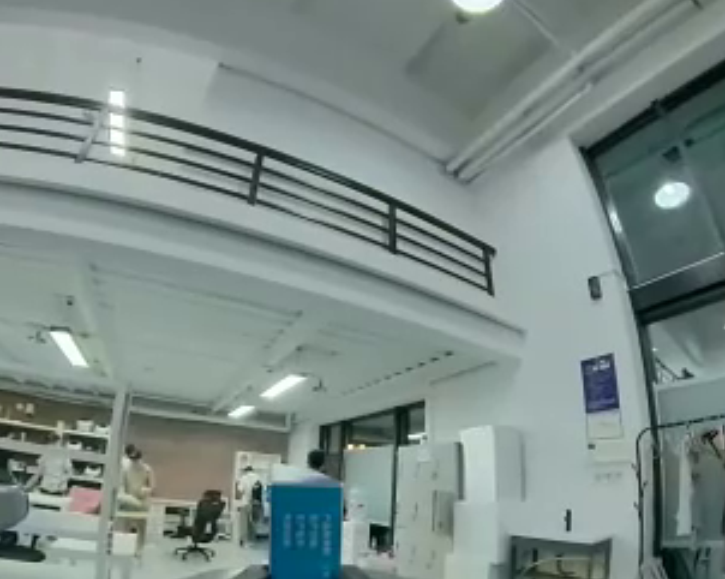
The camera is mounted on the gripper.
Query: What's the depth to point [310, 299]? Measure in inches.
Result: The estimated depth of point [310, 299] from the camera is 95.3 in.
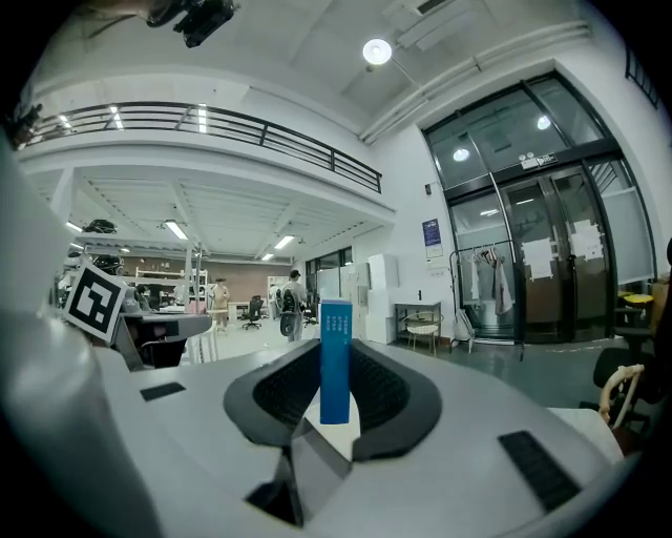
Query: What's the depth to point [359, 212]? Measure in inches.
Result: The estimated depth of point [359, 212] from the camera is 101.5 in.
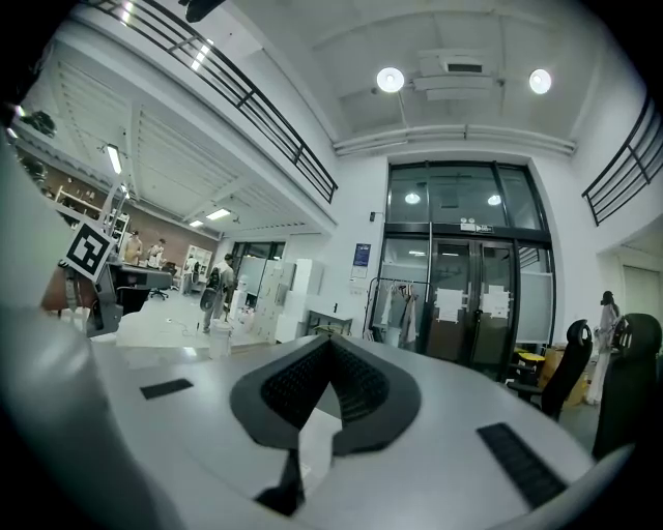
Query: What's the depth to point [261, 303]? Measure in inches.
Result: The estimated depth of point [261, 303] from the camera is 125.7 in.
